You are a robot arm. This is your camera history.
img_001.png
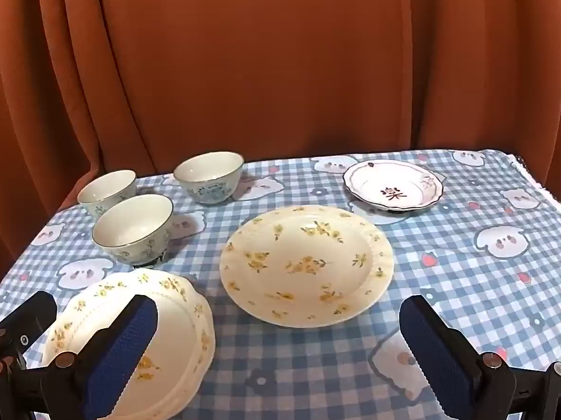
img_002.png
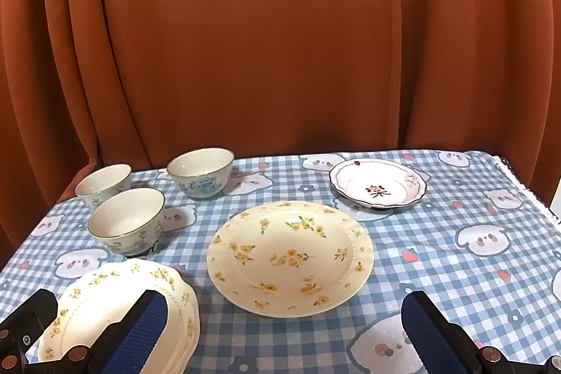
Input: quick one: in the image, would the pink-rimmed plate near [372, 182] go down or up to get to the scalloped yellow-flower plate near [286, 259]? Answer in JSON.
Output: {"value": "down"}
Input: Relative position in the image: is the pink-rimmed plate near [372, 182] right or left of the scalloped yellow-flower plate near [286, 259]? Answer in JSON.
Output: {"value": "right"}
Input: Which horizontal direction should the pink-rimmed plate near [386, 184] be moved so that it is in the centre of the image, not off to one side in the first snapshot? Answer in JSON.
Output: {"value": "left"}
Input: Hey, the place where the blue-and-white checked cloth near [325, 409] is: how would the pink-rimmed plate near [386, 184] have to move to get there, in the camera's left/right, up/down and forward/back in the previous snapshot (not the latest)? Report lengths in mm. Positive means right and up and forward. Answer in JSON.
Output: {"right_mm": -159, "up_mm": -234, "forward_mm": -298}
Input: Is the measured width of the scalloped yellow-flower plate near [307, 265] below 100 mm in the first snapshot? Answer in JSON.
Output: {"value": false}
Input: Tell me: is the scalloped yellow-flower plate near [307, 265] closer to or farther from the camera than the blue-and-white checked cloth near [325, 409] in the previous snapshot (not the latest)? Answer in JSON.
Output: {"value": "farther"}
